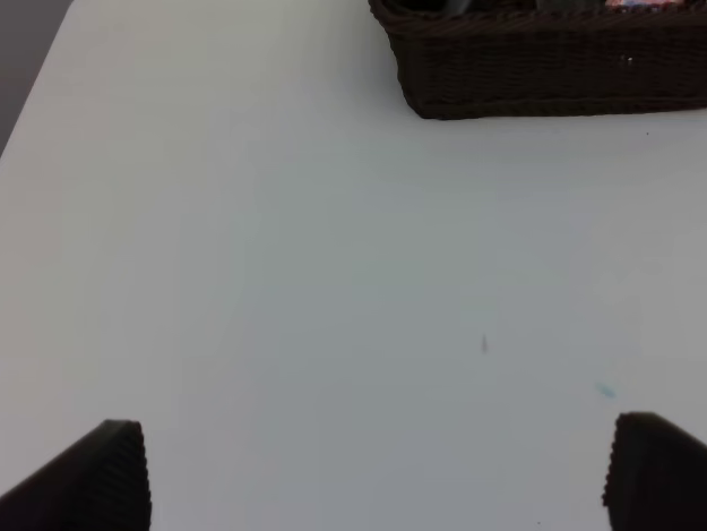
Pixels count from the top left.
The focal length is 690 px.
> Compute the depth of the spot at pixel [415, 239] in camera coordinates. Answer in inches. Return JSON.
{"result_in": 18}
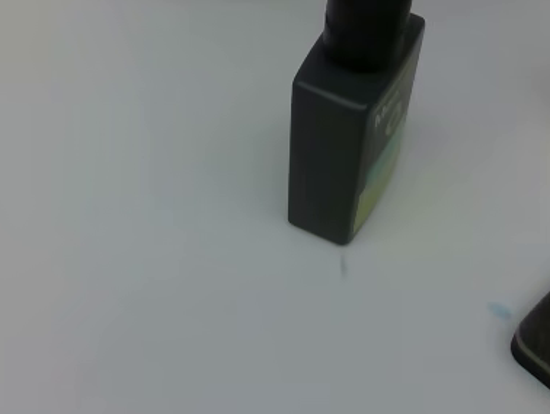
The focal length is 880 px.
> Compute the depth of the spot at pixel [21, 98] in camera coordinates. Answer in inches. Return JSON.
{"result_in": 19}
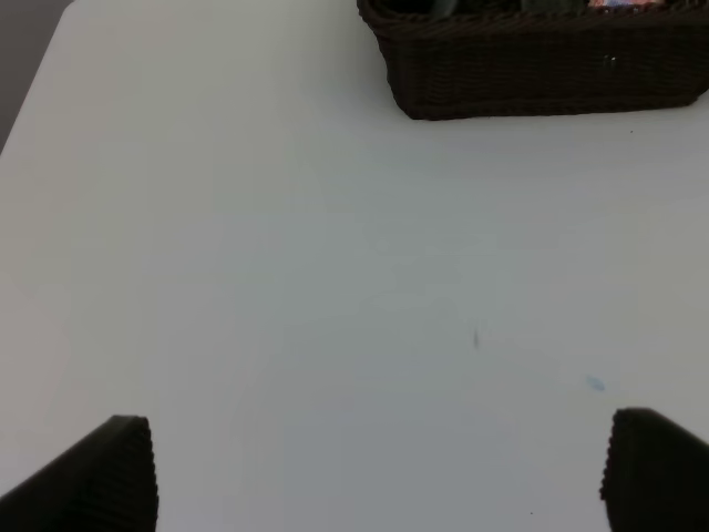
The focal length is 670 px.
> Compute the depth of the spot at pixel [29, 247] in camera coordinates. Answer in inches. Return JSON.
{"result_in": 18}
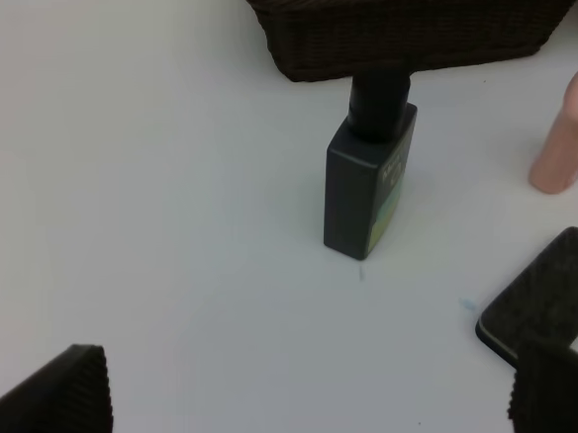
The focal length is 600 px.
> Compute the depth of the spot at pixel [178, 327] in camera coordinates. Answer in inches. Return JSON.
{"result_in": 16}
